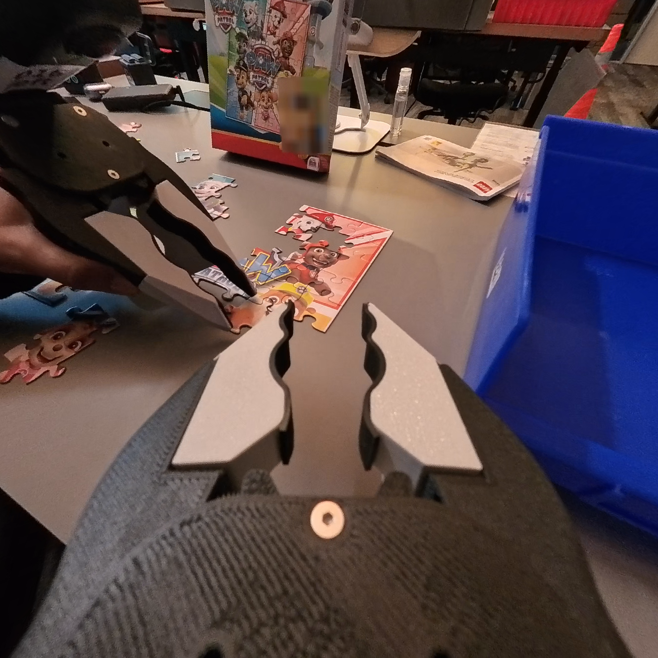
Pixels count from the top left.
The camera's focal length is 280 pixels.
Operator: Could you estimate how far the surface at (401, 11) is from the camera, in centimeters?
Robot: 31.4 cm
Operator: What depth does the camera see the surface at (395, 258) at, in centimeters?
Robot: 28.4 cm
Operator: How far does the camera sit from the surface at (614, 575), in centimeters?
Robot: 13.3 cm
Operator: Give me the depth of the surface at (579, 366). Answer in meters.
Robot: 0.206 m
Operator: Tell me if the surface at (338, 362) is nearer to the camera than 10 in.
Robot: Yes
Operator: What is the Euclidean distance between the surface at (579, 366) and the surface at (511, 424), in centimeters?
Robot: 13.1 cm
